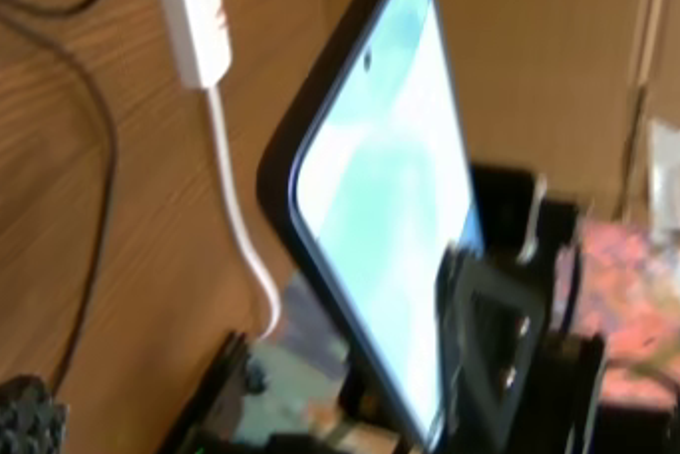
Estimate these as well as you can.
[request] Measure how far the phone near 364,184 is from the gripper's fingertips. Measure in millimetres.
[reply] 58mm.
